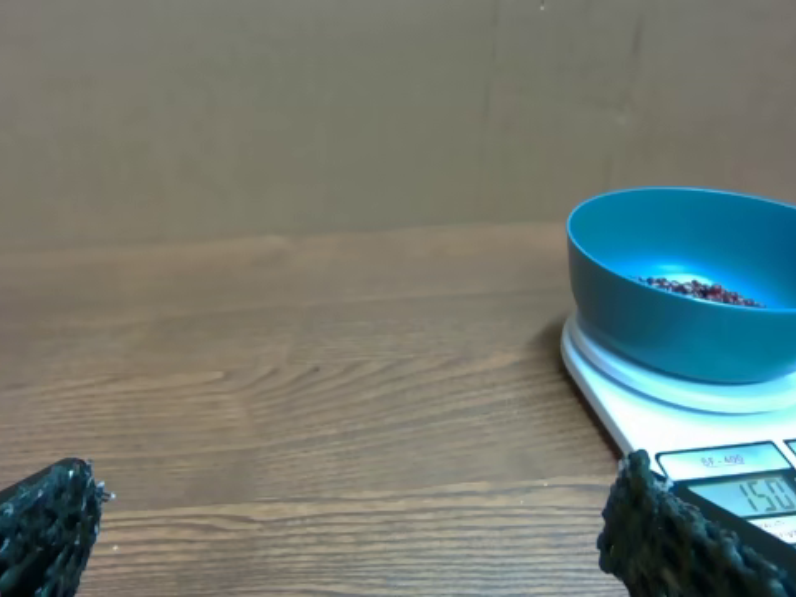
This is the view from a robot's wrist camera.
Estimate how far the scale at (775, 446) sits to the left or right of the gripper tips. Answer in centimetres.
Answer: 22.3 centimeters to the right
What depth would a depth sensor at the camera report for the scale, in centimetres?
Answer: 28.7 centimeters
Align with the blue bowl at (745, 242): left or right?
Answer: right
